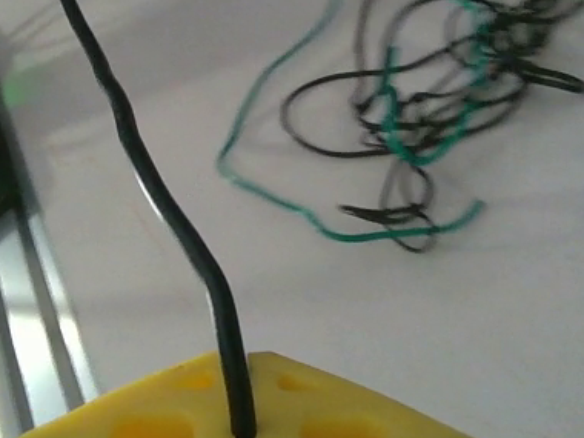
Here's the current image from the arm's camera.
The estimated depth of point (527, 412) from the camera is 21 cm.
The estimated depth of point (549, 228) from the camera is 23 cm.
In camera coordinates, point (266, 309) has a depth of 26 cm.
By my estimate, point (269, 301) is 27 cm from the camera.
In the depth comparison of point (102, 33) and point (400, 308), the closer one is point (400, 308).
Point (431, 331) is at a depth of 23 cm.
The distance of point (549, 228) from point (527, 412) is about 7 cm.
